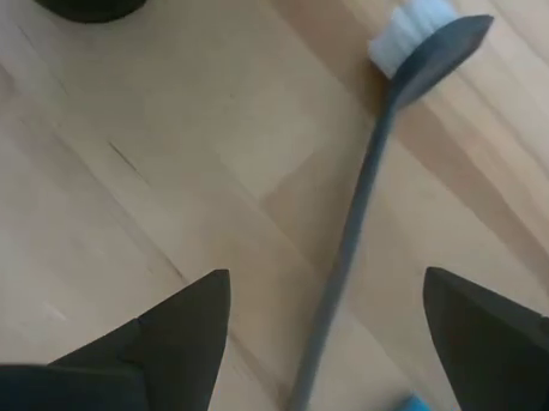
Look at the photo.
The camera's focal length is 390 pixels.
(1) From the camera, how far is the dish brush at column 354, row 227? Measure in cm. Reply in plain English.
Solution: Measured from the camera, the dish brush at column 354, row 227 is 18.1 cm away.
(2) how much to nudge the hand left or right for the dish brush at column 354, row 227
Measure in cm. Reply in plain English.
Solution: The TCP must translate sideways to align with the dish brush at column 354, row 227, by 1.7 cm right.
